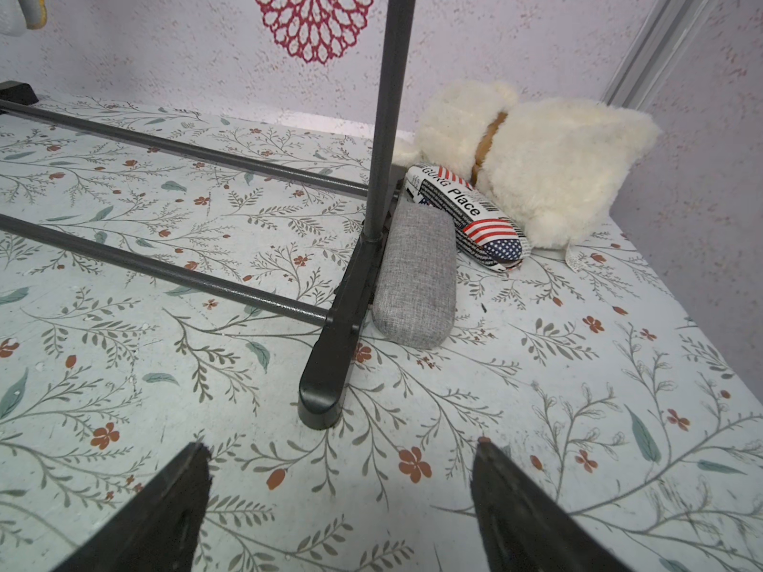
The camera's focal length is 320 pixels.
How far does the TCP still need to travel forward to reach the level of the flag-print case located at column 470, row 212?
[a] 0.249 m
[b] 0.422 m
a
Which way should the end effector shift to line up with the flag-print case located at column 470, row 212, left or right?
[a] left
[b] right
b
